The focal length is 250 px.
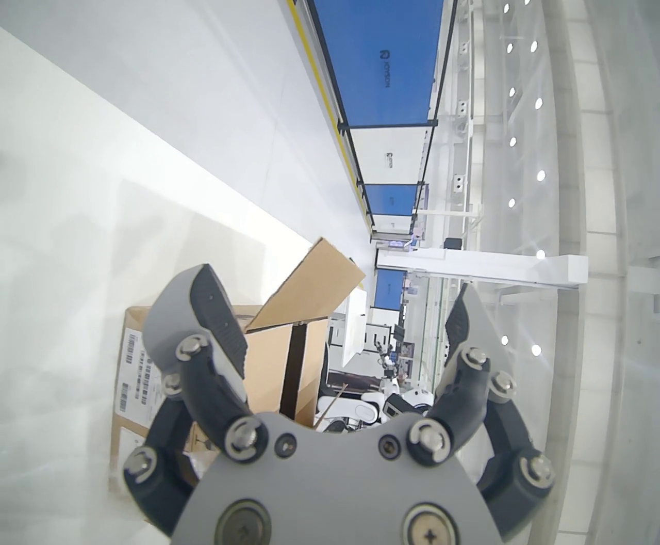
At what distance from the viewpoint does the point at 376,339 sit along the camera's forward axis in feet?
10.879

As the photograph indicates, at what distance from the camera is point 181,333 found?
0.083 metres

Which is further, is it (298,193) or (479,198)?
(479,198)

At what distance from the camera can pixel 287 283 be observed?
245mm

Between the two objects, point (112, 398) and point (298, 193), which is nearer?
point (112, 398)

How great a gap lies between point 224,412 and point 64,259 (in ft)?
0.919

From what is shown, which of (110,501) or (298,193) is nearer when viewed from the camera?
(110,501)

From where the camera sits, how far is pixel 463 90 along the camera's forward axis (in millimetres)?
5530

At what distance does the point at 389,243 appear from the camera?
21.791ft

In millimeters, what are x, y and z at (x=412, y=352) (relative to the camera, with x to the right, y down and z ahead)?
(2103, 2196, 6781)

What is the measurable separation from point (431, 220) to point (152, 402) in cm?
666.0

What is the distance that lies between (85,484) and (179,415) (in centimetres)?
34.2

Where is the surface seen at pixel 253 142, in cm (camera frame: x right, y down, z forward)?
(-50.8, -79.6, 147.7)

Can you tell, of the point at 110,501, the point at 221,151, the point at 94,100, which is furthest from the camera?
the point at 221,151

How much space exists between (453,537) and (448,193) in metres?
6.828

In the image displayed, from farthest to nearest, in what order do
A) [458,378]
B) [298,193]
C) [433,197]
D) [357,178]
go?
[433,197] → [357,178] → [298,193] → [458,378]

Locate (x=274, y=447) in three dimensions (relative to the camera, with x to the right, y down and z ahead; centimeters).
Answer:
(-1.5, 4.1, 5.6)

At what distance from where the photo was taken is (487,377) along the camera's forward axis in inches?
2.95

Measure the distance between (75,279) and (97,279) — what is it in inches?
0.79

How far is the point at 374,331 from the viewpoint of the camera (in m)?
3.456

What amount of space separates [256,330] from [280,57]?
6.818ft

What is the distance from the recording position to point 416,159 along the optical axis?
3.358m

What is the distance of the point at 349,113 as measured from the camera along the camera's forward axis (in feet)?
9.042
